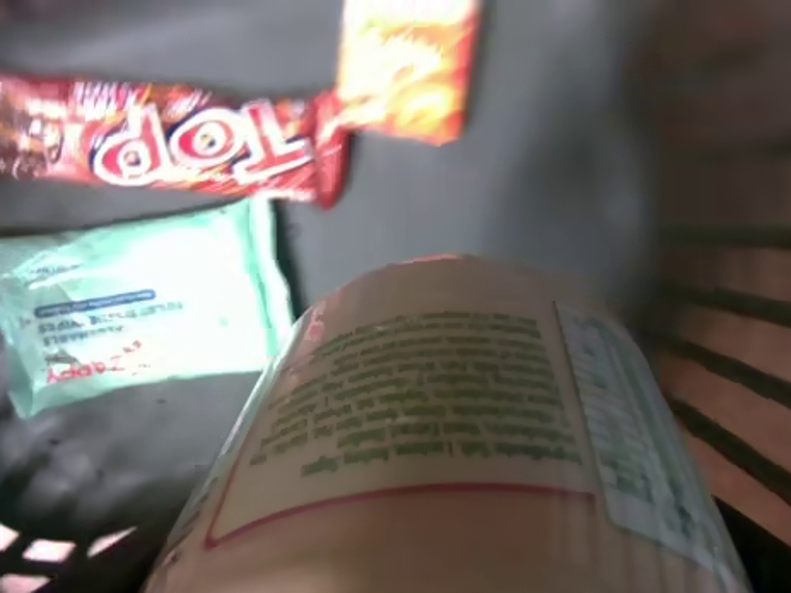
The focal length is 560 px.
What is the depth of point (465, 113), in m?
0.279
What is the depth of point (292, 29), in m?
0.258
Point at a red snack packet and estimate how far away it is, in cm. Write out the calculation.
Position in the image: (154, 135)
Edges: (120, 186), (128, 82)
Apparent size = sqrt((128 - 120)**2 + (186 - 82)**2) = 104 px
Actual size ~ 4.6 cm
Depth = focal length * actual size / apparent size = 560 * 4.6 / 104 = 24.8 cm
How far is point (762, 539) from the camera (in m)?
0.069
